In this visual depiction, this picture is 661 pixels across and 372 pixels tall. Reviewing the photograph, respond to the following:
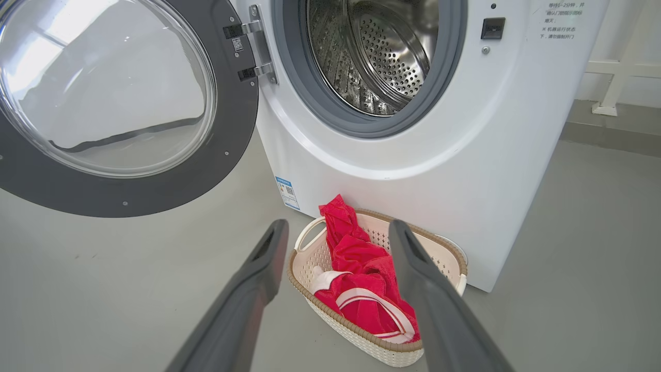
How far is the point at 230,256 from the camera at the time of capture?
74.7cm

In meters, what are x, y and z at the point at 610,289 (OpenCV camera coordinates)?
(0.585, 0.170, 0.498)

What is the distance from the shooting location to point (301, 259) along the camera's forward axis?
53.7 cm

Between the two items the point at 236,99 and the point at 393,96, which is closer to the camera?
the point at 236,99

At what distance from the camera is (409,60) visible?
2.308 feet

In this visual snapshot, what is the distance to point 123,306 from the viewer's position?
2.215 ft

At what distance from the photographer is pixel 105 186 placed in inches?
17.62

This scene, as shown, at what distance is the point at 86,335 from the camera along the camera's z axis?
2.044ft

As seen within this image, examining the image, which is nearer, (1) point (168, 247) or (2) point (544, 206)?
(2) point (544, 206)

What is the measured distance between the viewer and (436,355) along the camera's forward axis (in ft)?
0.215

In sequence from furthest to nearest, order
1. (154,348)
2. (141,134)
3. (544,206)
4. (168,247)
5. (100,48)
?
1. (168,247)
2. (544,206)
3. (154,348)
4. (141,134)
5. (100,48)

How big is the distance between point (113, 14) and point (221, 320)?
528 mm

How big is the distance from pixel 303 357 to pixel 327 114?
49.1 cm

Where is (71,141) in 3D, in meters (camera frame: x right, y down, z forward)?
(-0.416, -0.106, 0.396)

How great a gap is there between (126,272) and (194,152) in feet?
1.752

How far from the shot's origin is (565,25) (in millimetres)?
237

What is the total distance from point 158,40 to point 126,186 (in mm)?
262
